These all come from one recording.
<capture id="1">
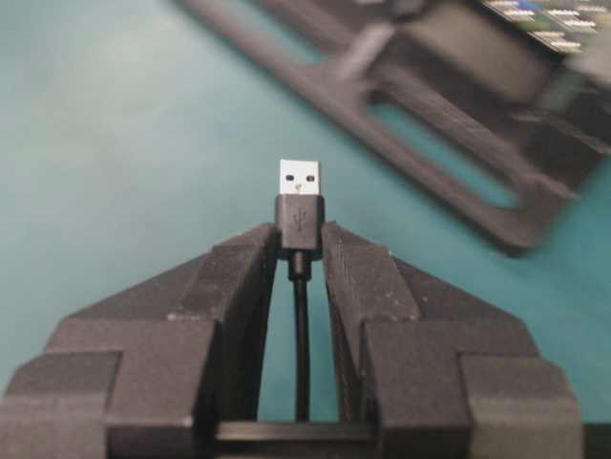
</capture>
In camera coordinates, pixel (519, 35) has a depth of 24.6 cm.
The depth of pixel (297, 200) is 17.2 cm.
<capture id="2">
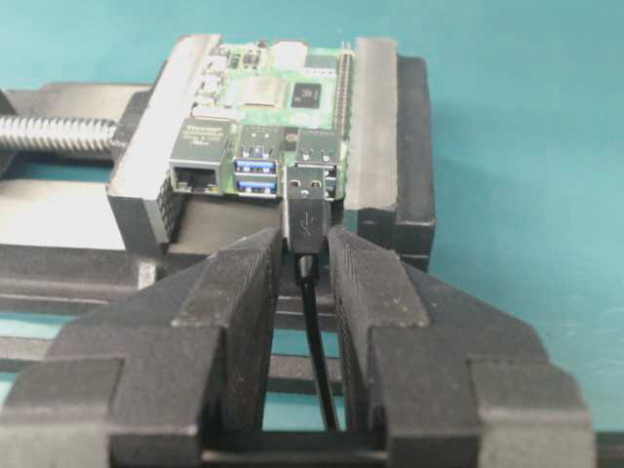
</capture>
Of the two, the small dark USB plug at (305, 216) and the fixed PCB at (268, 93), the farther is the fixed PCB.
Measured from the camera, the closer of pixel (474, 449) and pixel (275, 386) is pixel (474, 449).
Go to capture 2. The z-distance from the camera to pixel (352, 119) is 24.3 cm.
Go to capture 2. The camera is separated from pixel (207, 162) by 20.1 cm.
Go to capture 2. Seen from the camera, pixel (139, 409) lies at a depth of 7.3 cm.
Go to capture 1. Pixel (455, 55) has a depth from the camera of 23.9 cm.
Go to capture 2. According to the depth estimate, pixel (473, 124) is 35.3 cm from the camera.
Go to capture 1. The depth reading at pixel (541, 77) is 23.6 cm.
